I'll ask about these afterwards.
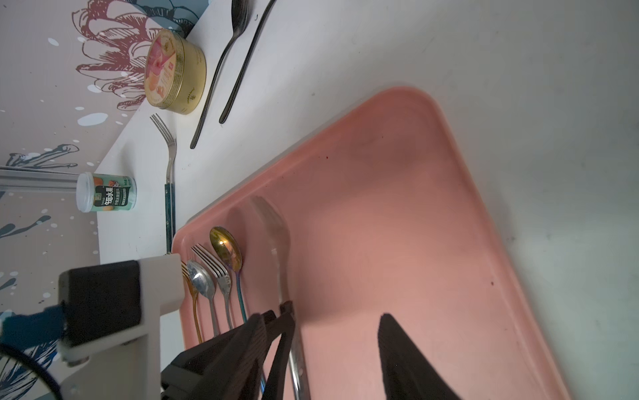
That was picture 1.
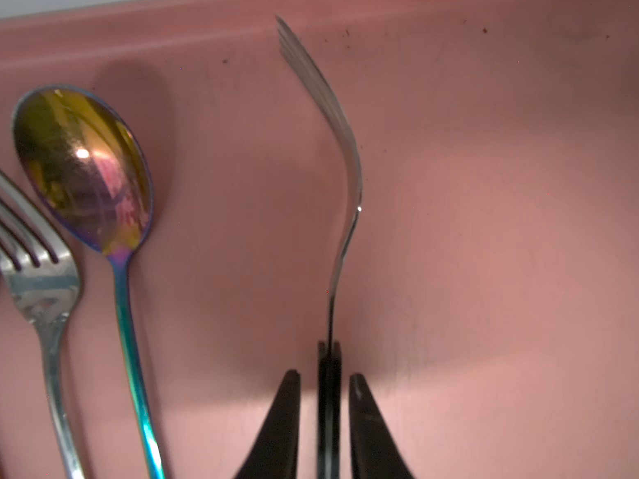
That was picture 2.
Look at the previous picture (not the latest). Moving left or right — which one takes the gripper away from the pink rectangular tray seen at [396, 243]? left
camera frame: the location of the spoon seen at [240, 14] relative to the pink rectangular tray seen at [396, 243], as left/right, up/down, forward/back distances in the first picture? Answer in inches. left 6.0 in, up 9.3 in, forward 3.8 in
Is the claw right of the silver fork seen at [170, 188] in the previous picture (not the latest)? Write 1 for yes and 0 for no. 1
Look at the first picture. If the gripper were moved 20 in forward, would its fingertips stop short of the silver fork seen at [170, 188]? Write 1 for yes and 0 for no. 0
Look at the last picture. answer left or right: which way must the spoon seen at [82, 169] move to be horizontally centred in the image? right
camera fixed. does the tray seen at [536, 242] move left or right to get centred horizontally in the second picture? left
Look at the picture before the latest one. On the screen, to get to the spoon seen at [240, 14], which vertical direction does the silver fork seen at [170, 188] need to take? up
